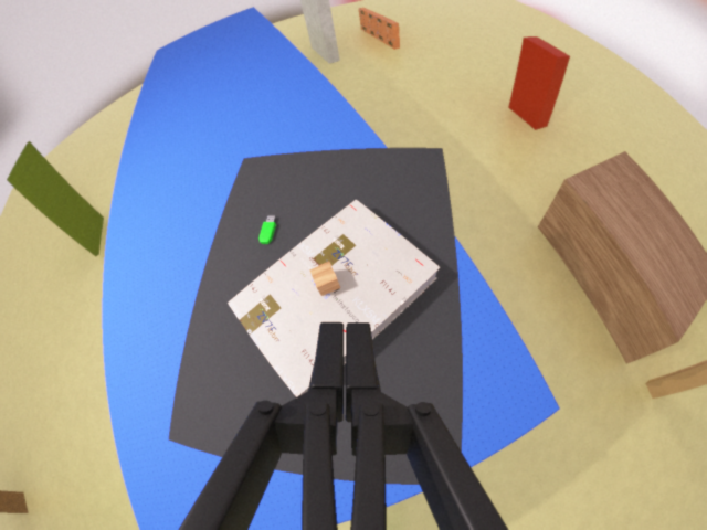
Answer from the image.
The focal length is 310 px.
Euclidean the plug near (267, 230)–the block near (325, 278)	14.4 cm.
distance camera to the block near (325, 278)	32.3 cm.
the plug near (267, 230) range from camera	41.8 cm.
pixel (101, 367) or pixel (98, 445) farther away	Pixel (101, 367).
